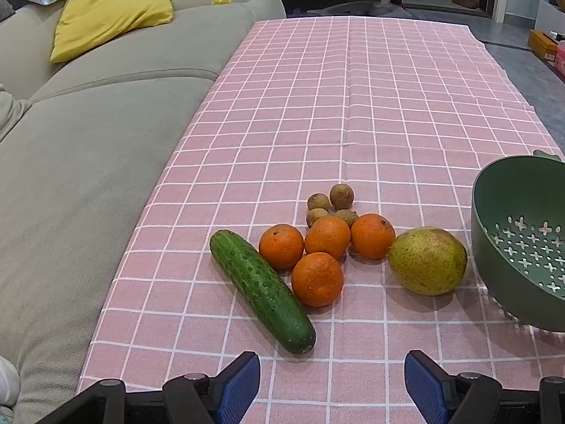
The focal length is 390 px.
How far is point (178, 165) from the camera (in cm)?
50.3
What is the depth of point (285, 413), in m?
0.292
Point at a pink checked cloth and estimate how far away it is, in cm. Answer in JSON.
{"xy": [394, 108], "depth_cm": 58.0}
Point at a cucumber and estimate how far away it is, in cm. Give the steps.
Pixel: (270, 298)
Edges: (248, 302), (280, 278)
Size in the image = sqrt((280 - 248)^2 + (302 - 278)^2) = 40 px
Actual size ≈ 3.5 cm
Distance from the camera = focal length * actual size / size in the image = 390 * 3.5 / 40 = 34.1 cm
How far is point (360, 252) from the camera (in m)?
0.374
